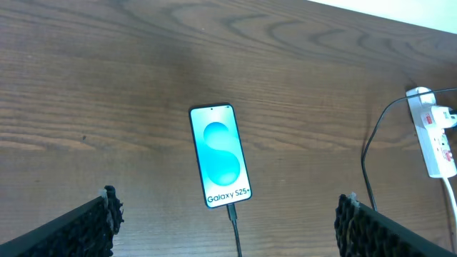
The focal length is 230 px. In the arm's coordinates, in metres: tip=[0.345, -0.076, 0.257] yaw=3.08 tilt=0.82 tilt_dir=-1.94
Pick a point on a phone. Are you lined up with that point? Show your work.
Phone: at (226, 185)
Where the gripper would land if it went straight down: (173, 205)
Error right in the image ≈ 0.076 m
Error up in the image ≈ 0.030 m
Image right, in the arm's axes = (cos(yaw), sin(yaw)) = (cos(3.08), sin(3.08)) = (-0.998, 0.062)
Image up, in the arm's axes = (-sin(yaw), cos(yaw)) = (-0.062, -0.998)
Move = error right × image right + error up × image up = 0.076 × (-0.998, 0.062) + 0.030 × (-0.062, -0.998) = (-0.078, -0.025) m
Target = tip + move = (0.345, -0.076) + (-0.078, -0.025) = (0.267, -0.101) m
Length of the move = √((-0.078)² + (-0.025)²) = 0.082 m
Lined up (within 0.02 m)? 0.082 ≥ 0.02, so no
